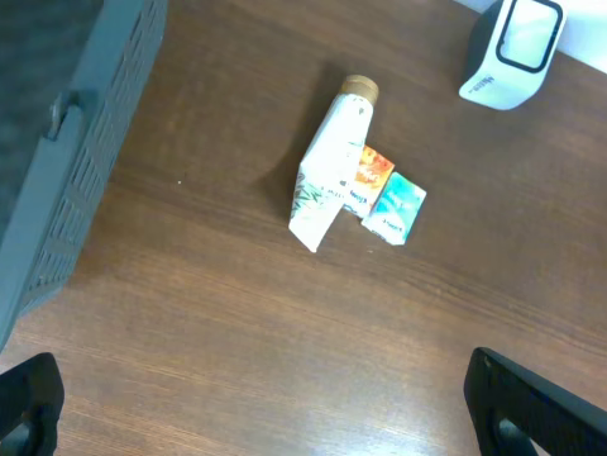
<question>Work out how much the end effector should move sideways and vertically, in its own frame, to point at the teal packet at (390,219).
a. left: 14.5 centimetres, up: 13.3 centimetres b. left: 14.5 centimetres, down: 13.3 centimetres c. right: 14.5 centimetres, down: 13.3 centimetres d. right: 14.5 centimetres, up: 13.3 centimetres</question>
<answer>c.</answer>
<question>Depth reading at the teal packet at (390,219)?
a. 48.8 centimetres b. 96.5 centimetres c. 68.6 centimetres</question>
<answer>a.</answer>
